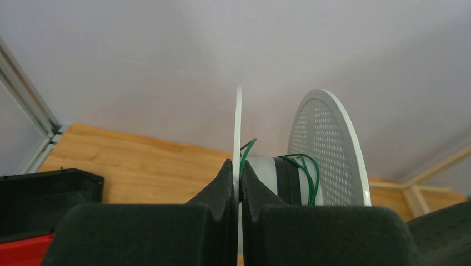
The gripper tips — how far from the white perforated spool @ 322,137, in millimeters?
69 mm.
